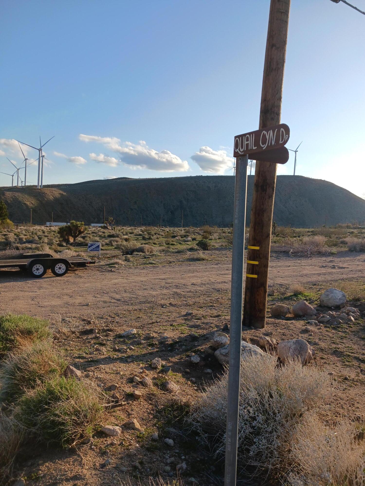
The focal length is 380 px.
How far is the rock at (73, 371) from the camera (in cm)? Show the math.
Edge pixels: (63, 372), (81, 372)
True size ~ 17.3 cm
Apparent size = 81 - 63 = 18 px
Depth = focal length * true size / apparent size = 380 * 17.3 / 18 = 365.2 cm
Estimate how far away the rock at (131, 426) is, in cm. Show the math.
Edge pixels: (122, 425), (144, 430)
True size ~ 16.0 cm
Apparent size = sqrt((144 - 122)**2 + (430 - 425)**2) = 23 px
Depth = focal length * true size / apparent size = 380 * 16.0 / 23 = 264.3 cm
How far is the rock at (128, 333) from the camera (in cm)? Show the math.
Edge pixels: (121, 335), (136, 330)
True size ~ 21.4 cm
Apparent size = sqrt((136 - 121)**2 + (335 - 330)**2) = 16 px
Depth = focal length * true size / apparent size = 380 * 21.4 / 16 = 508.2 cm
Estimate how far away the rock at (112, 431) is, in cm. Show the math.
Edge pixels: (101, 429), (121, 432)
True size ~ 14.5 cm
Apparent size = sqrt((121 - 101)**2 + (432 - 429)**2) = 20 px
Depth = focal length * true size / apparent size = 380 * 14.5 / 20 = 275.5 cm
